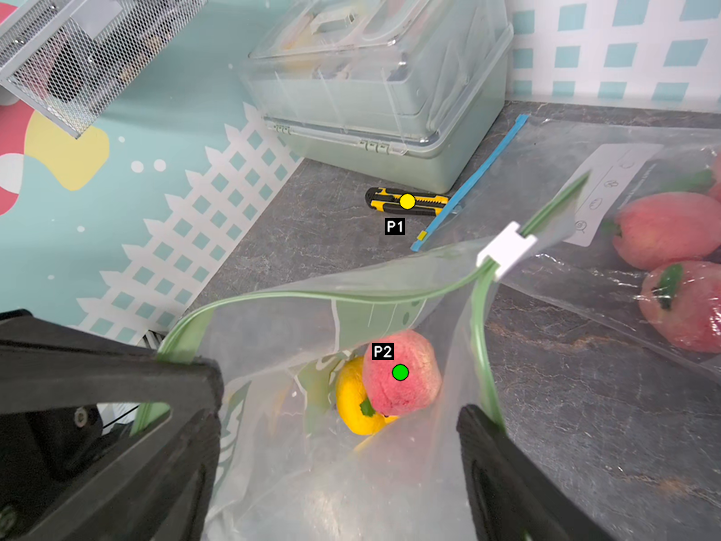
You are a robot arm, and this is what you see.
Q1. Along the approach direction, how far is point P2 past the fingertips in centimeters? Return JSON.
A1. {"result_cm": 13.2}

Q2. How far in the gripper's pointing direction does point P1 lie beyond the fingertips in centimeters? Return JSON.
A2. {"result_cm": 41.6}

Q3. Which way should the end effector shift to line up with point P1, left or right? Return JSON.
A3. {"result": "right"}

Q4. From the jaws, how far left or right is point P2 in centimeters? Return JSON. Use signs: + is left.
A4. {"left_cm": -5.4}

